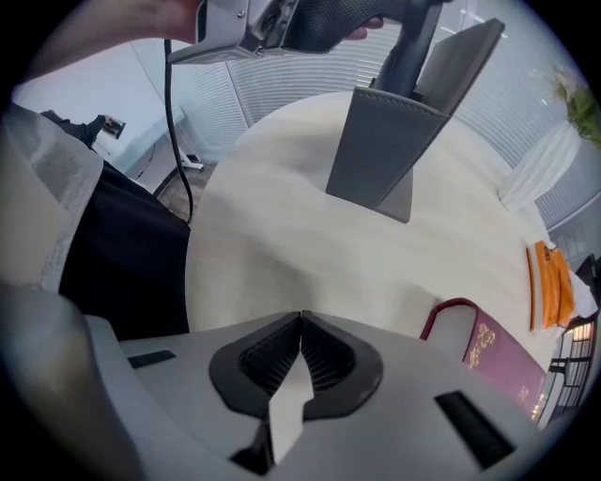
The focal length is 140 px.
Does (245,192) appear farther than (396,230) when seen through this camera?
Yes

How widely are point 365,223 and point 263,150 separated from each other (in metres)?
0.187

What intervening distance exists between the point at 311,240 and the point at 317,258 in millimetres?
19

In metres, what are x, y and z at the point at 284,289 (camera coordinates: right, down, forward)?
(-0.014, 0.040, 0.114)

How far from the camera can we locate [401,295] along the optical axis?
100mm

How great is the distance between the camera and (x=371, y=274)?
4.37 inches

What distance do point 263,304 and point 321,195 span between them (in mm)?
121

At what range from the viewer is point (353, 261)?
0.384 ft

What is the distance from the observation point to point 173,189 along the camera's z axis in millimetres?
1287

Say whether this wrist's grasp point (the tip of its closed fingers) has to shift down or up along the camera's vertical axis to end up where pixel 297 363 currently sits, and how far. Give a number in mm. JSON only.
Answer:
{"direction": "down", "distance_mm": 49}

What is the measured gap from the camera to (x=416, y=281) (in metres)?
0.103

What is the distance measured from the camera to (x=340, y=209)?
13.9 cm

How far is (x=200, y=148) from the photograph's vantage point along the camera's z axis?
1.247 meters

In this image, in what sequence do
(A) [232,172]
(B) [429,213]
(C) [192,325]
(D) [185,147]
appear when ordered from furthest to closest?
(D) [185,147]
(A) [232,172]
(B) [429,213]
(C) [192,325]

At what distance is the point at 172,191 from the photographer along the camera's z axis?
127.7 cm

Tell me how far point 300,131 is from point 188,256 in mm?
255

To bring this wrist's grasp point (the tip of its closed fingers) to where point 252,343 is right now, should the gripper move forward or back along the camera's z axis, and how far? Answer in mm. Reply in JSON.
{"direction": "back", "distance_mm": 49}

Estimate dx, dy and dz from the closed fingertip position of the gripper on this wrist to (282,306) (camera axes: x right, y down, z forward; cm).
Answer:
(-0.8, 0.0, 0.2)

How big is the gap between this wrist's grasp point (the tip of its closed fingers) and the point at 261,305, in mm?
26

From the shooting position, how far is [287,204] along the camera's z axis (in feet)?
0.487

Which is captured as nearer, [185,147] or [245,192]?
[245,192]

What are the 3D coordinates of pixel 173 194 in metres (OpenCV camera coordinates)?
(-1.442, -0.529, 1.243)

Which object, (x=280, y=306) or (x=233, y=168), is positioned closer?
(x=280, y=306)

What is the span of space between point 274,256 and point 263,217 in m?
0.046

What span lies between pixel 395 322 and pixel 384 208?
10.6 centimetres

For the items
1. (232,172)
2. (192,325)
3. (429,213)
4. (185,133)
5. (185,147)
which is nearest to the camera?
(192,325)

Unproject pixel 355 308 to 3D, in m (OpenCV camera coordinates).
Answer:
(0.043, 0.053, 0.102)
